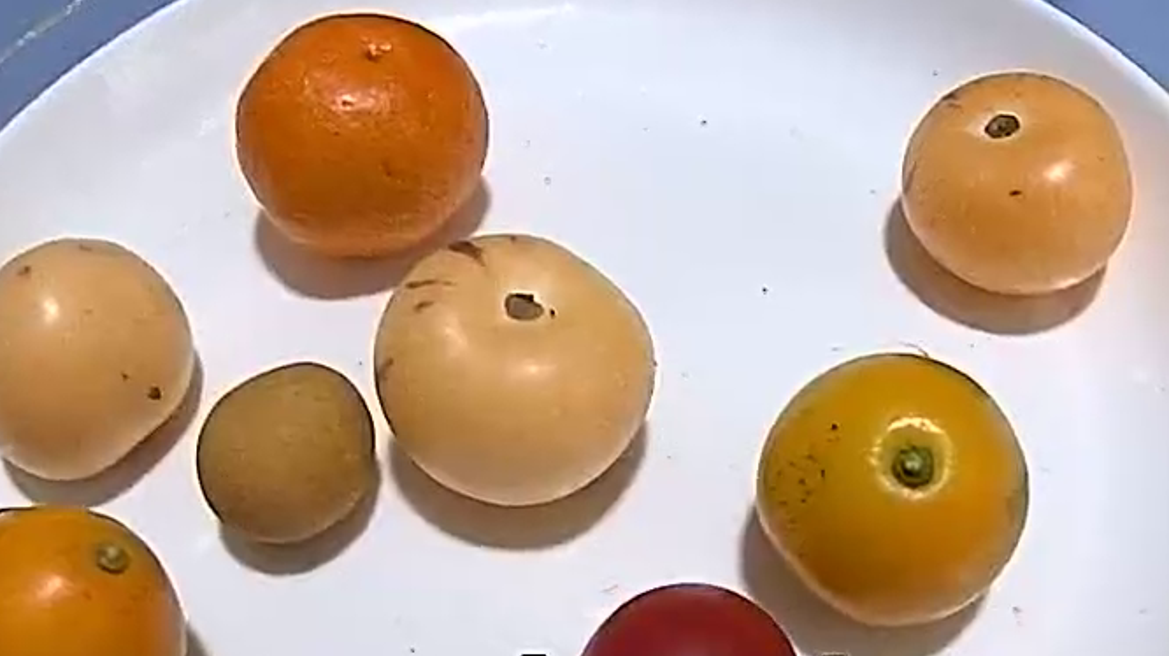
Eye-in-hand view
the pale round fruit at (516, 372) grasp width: 4.0 centimetres
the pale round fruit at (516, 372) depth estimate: 14.6 centimetres
